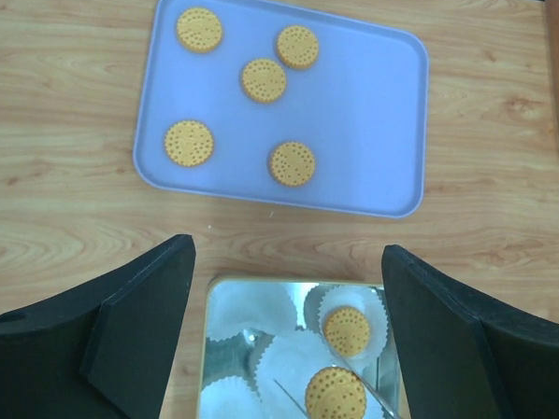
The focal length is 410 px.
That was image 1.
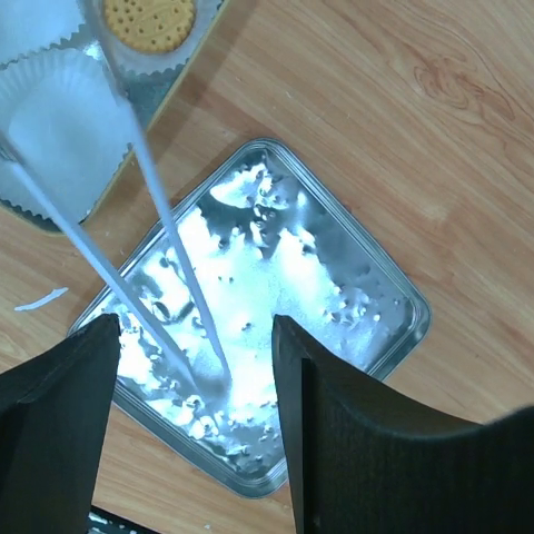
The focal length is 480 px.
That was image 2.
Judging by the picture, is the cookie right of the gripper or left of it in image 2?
left

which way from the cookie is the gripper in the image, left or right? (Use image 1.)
right

